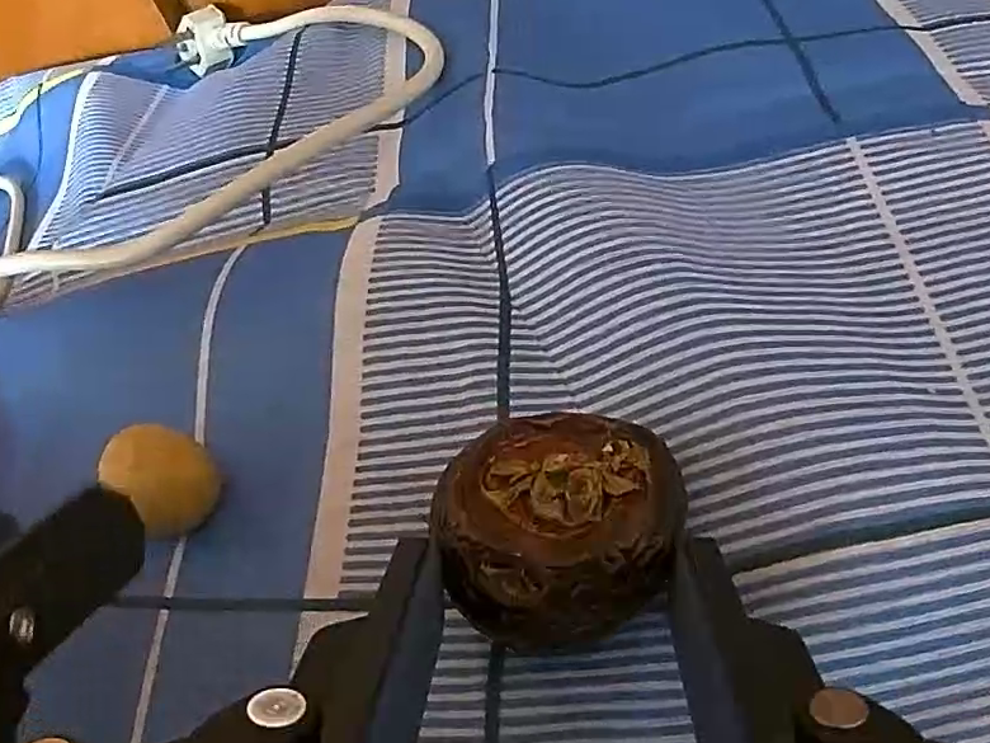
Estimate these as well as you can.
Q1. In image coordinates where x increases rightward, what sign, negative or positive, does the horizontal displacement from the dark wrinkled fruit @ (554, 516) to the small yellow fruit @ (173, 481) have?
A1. negative

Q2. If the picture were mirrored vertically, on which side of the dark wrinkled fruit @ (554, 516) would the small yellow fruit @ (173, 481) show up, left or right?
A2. left

